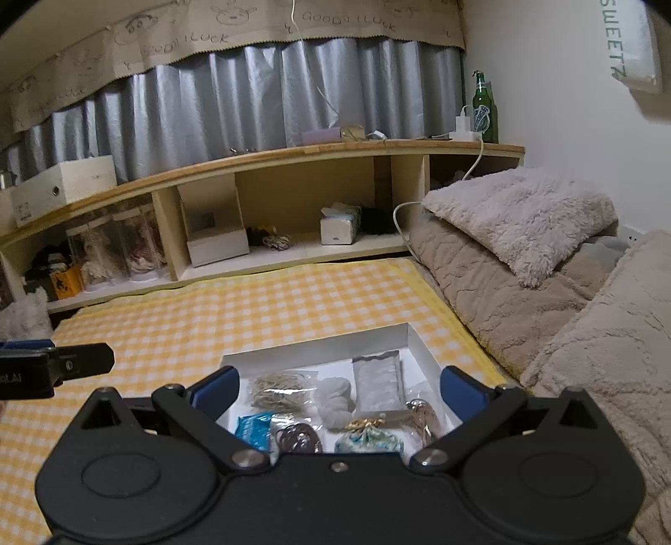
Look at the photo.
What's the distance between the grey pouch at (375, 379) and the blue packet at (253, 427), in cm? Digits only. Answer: 18.3
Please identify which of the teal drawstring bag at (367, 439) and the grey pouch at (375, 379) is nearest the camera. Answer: teal drawstring bag
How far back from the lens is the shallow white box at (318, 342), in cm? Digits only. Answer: 49.2
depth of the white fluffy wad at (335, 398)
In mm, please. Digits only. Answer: 395
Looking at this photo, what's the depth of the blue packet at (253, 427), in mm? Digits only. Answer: 373
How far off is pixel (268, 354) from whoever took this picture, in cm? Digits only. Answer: 48.3
